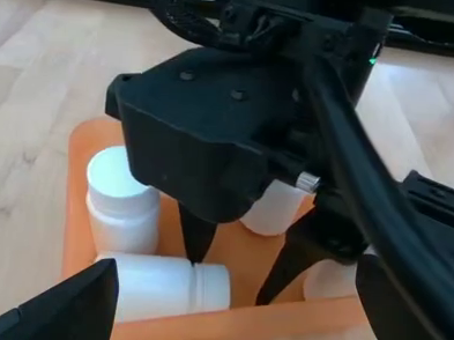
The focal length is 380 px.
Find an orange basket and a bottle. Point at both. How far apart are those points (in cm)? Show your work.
Orange basket: at (247, 324), depth: about 19.9 cm
Bottle: at (121, 200), depth: about 18.9 cm
Gap across the image: about 9.2 cm
Depth gap = 19.9 - 18.9 = 1.0 cm
Straight-line distance = sqrt(gap across the image^2 + depth gap^2) = sqrt(9.2^2 + 1.0^2) = 9.3 cm
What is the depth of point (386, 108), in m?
0.381
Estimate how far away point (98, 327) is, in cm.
9.0
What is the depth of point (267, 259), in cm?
25.0
